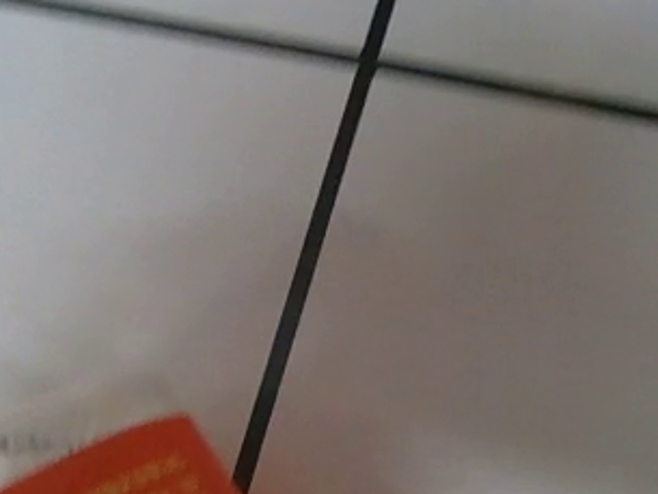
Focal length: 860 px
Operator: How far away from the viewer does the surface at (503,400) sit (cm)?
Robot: It's about 16.1 cm away.
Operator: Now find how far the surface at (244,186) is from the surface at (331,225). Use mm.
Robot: The distance is about 21 mm.
